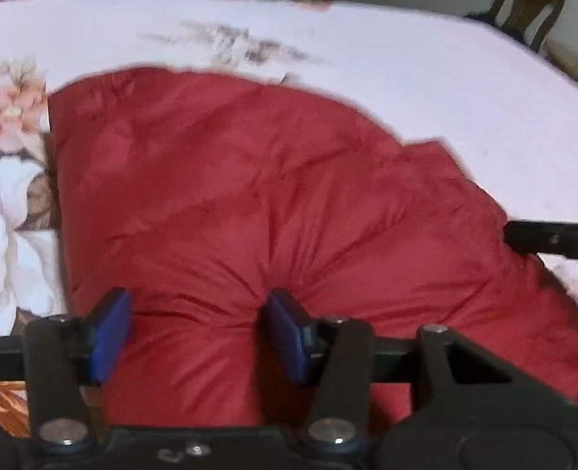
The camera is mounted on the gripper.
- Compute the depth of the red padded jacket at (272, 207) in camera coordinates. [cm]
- 17.1 centimetres.
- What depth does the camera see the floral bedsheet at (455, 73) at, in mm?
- 523 millimetres.
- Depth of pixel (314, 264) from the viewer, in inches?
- 6.5 inches.
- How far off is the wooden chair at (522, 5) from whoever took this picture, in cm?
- 188.2 centimetres.
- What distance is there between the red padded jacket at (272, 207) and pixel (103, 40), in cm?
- 30.0 centimetres.
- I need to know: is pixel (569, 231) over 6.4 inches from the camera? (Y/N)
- Y.
